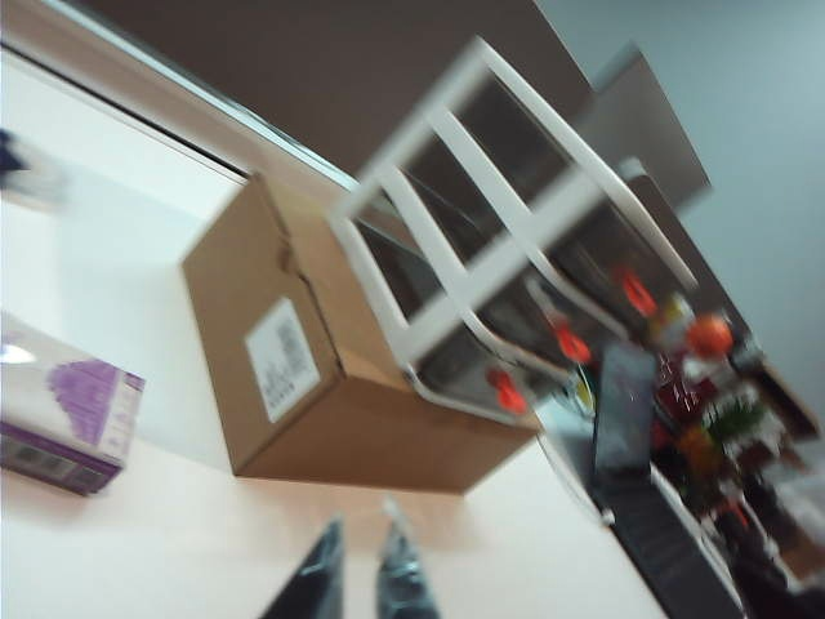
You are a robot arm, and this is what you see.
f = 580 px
the napkins near (65,418) left-right relation to gripper	left
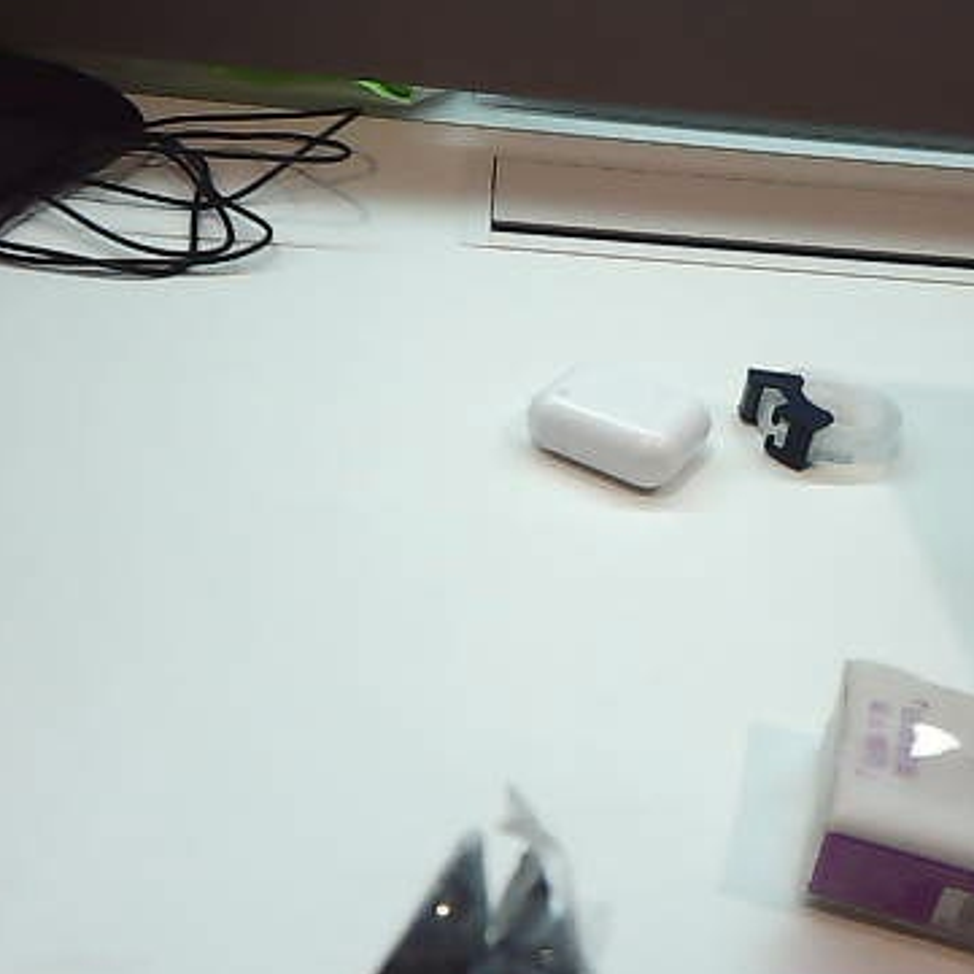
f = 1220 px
the small dark clip near (786,422) left-right relation to gripper	right
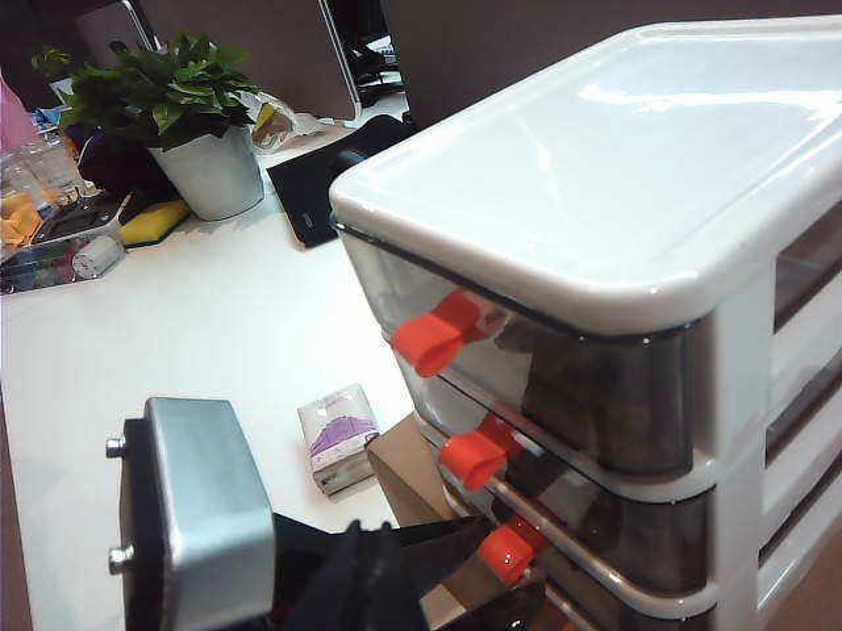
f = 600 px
the drawer near (619,288) left-right relation to gripper	right
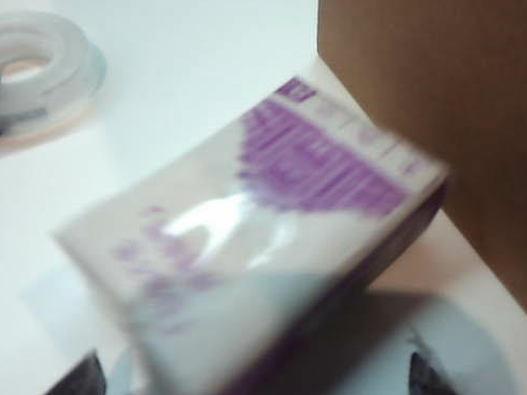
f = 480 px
the cardboard box near (462,82) left-right relation to gripper	right
